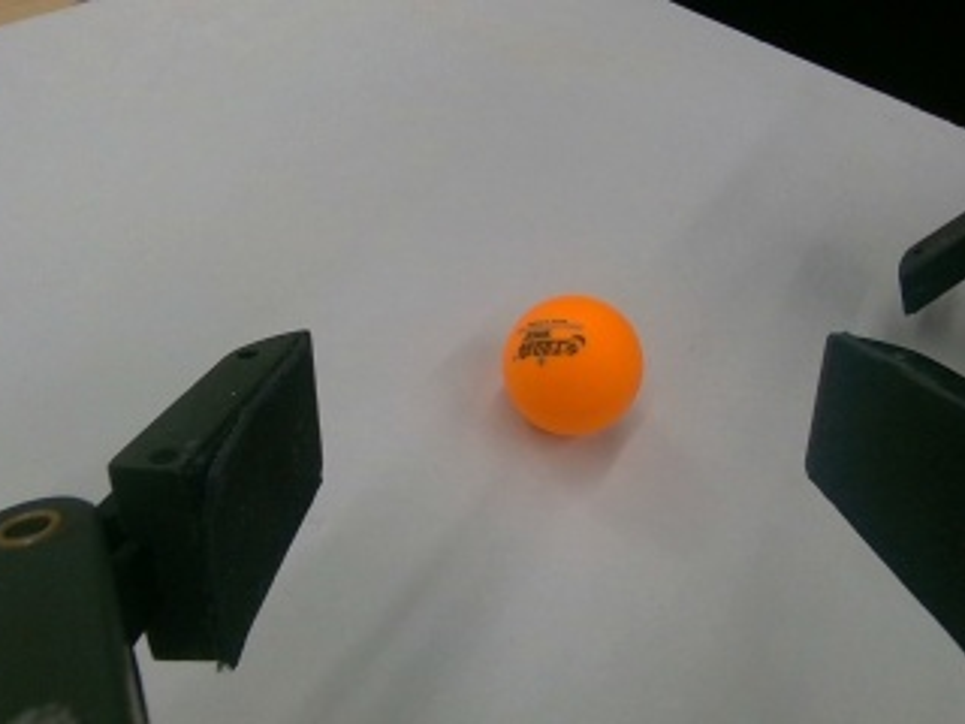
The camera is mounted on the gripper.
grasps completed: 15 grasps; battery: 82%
**Determine the physical width of the ball at (577, 366). [mm]**
About 39 mm, judging by the image.

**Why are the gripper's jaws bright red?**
They aren't bright red; the gripper's jaws are dark, close to black.

**How much distance separates the camera from the ball at (577, 366)? [mm]**
About 171 mm from the camera.

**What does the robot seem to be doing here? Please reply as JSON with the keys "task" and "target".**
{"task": "apparently lining up to grasp an object", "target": "orange ball"}

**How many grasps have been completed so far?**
15 grasps have been completed so far.

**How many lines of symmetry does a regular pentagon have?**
Five lines

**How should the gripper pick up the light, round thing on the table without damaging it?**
Close the jaws slowly and squeeze gently around its middle, since it looks thin-shelled and could dent or roll away.

